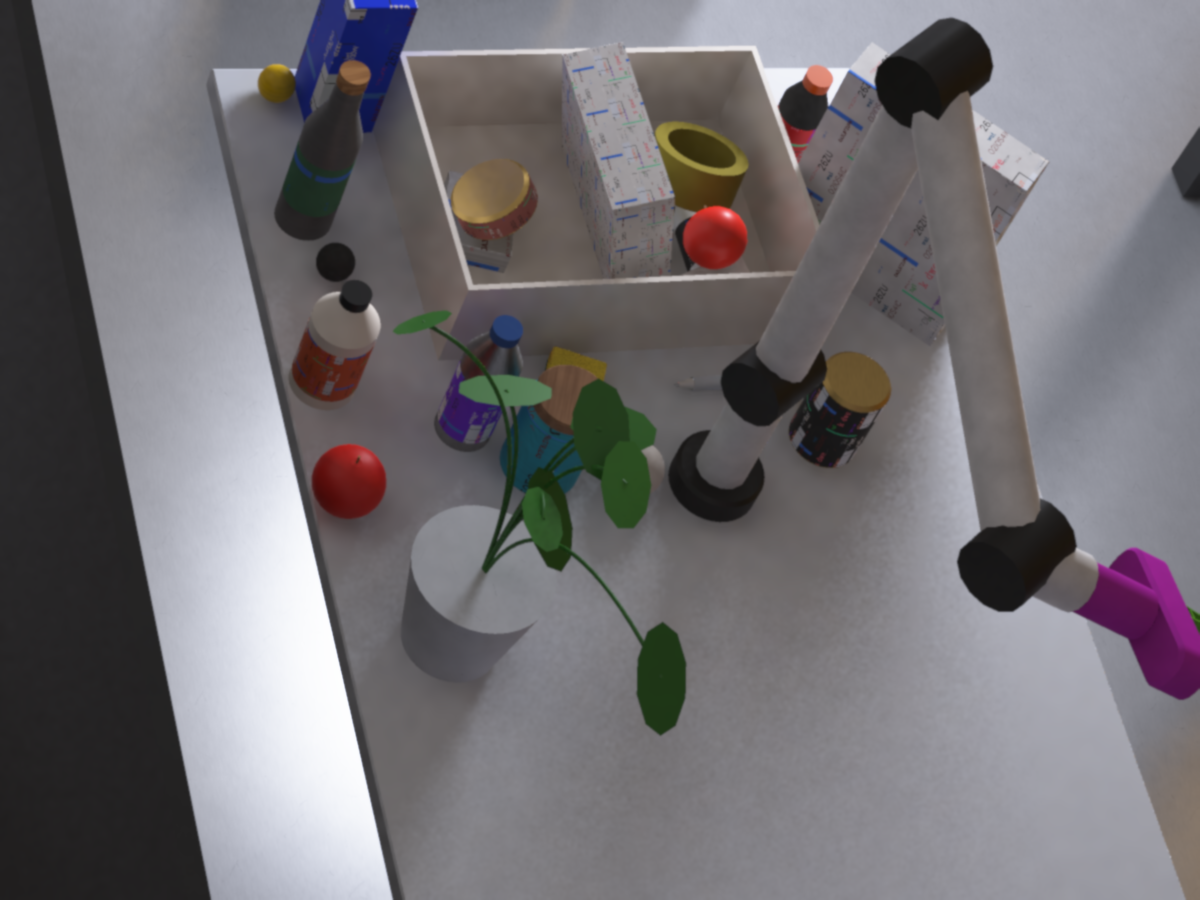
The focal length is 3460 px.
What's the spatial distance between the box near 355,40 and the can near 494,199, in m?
0.21
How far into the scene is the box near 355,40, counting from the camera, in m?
3.47
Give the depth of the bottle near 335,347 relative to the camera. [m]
3.31
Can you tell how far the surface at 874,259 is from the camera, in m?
3.63
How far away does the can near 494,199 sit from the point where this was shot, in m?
3.49
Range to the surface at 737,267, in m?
3.55
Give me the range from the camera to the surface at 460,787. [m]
3.19
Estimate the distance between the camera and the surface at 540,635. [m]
3.31
